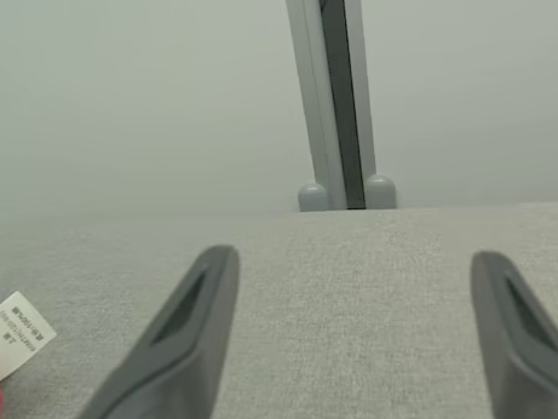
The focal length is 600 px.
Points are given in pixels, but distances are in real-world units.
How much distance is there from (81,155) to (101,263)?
442 millimetres

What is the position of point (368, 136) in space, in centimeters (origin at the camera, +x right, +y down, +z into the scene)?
(11.0, -9.2, 72.6)

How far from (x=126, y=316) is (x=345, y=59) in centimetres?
48.0

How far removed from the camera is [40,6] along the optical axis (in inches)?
28.97

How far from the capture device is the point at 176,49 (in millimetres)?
721

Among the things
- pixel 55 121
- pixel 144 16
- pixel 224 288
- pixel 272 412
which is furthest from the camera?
pixel 55 121

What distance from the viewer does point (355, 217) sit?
40.4 cm

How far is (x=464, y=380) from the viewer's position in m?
0.229

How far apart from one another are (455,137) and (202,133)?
0.310 meters

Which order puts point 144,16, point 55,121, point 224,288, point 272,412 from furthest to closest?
point 55,121 > point 144,16 > point 272,412 > point 224,288

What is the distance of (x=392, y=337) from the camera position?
264 mm

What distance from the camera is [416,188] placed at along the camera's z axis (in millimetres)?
738

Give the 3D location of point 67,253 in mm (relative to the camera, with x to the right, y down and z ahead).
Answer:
(-144, 31, 424)

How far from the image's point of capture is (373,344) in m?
0.262

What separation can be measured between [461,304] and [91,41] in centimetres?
60.2

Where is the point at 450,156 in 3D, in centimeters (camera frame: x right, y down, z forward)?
(21.1, -6.8, 71.1)

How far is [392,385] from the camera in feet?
0.768

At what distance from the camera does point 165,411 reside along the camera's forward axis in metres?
0.075

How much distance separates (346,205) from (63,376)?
0.558 meters

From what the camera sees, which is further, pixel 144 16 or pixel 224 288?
pixel 144 16

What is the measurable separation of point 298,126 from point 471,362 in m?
0.523

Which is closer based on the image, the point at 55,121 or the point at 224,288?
the point at 224,288

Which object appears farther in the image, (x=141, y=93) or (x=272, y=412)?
(x=141, y=93)
